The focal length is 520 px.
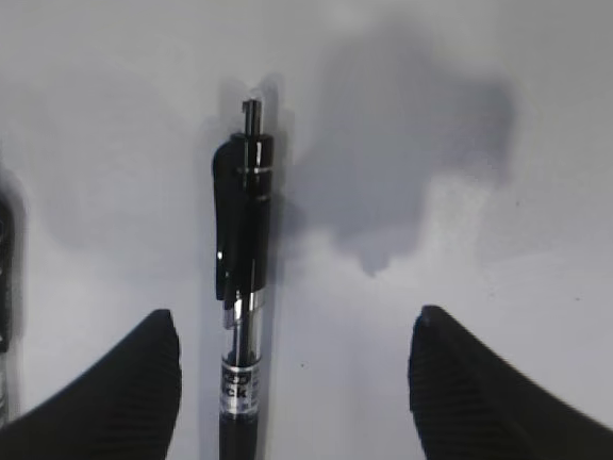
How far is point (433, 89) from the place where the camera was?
5.40 inches

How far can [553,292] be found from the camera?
0.154 metres

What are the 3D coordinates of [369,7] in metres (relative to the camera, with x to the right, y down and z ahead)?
(0.016, -0.056, 0.132)

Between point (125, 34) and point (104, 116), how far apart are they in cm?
2.2

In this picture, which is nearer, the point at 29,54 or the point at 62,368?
the point at 29,54

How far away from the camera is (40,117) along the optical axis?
0.142m

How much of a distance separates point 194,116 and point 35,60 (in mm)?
44

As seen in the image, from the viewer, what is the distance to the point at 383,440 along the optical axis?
172 millimetres

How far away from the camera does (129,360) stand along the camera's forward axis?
0.092 metres

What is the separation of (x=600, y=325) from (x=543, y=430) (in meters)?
0.101

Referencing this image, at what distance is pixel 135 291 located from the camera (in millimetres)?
157

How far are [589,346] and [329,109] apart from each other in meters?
0.104

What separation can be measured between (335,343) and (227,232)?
0.163 ft

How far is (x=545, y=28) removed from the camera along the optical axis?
132 mm

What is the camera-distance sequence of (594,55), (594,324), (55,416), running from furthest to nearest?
(594,324) → (594,55) → (55,416)

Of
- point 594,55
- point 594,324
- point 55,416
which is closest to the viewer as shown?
point 55,416

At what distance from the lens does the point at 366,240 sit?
0.151 m

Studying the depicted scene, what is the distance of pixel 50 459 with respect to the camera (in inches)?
2.58

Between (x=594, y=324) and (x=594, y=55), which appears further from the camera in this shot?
(x=594, y=324)

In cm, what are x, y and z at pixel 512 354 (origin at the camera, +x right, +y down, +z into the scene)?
(6.2, 3.7, 16.1)

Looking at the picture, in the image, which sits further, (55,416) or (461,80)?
(461,80)

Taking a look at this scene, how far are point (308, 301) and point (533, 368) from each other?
71 mm

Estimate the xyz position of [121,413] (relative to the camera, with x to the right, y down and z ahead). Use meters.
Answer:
(-0.029, 0.029, 0.083)
